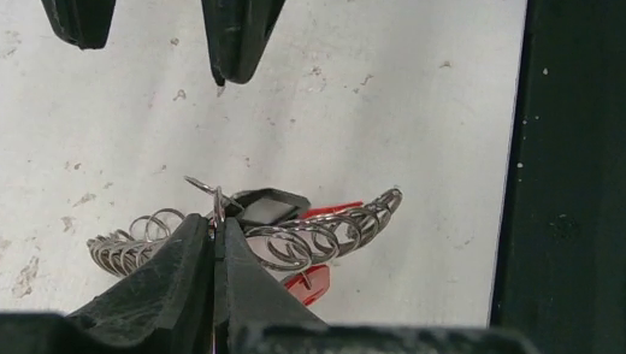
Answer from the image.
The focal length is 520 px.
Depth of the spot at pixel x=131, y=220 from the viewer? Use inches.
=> The camera is 10.5 in from the spot at pixel x=131, y=220.
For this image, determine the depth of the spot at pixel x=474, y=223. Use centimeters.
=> I'd estimate 27.0 cm.
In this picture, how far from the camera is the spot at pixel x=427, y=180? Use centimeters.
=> 27.7 cm.
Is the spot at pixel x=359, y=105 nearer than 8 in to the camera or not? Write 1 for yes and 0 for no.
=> 0
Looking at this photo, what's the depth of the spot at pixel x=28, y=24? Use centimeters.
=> Close to 30.9 cm.
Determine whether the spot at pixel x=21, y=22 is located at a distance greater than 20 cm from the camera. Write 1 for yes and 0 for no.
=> 1
